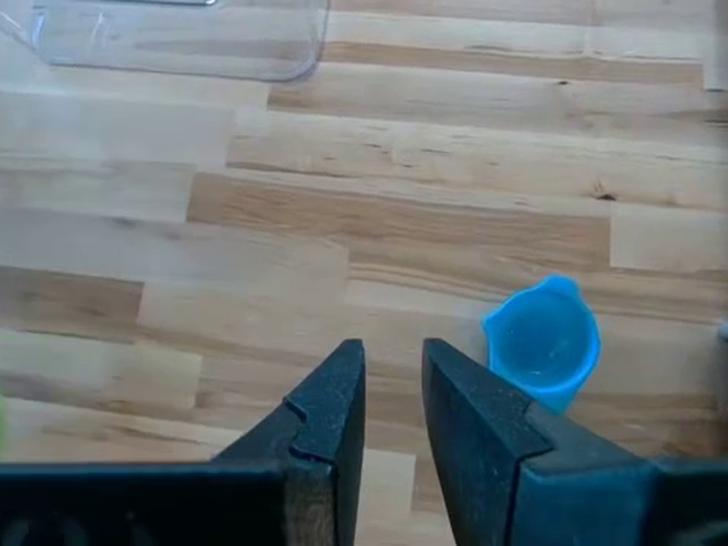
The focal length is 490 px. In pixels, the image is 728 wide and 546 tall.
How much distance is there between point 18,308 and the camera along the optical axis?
13.15 inches

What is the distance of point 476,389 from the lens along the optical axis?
8.0cm

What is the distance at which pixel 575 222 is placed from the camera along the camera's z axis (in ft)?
1.088

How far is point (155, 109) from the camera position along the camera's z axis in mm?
363

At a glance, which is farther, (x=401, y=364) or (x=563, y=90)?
(x=563, y=90)

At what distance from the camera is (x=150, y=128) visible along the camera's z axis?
0.359 m

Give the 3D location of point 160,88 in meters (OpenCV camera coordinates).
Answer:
(-0.154, -0.139, 0.366)

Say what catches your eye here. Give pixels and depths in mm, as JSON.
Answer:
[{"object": "blue cup", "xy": [543, 342], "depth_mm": 296}]

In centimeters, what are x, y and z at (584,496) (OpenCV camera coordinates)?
(2.1, 2.1, 4.7)

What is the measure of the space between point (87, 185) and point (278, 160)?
0.141 meters

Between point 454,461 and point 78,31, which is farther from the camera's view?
point 78,31

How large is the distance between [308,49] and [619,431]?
0.336m

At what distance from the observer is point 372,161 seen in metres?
0.347

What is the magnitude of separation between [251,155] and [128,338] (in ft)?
0.500

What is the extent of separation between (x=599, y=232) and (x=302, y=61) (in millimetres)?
243

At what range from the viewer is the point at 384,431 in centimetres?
30.8

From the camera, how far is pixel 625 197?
0.334 metres

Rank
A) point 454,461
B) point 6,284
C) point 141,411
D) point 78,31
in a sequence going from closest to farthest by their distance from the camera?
point 454,461, point 141,411, point 6,284, point 78,31
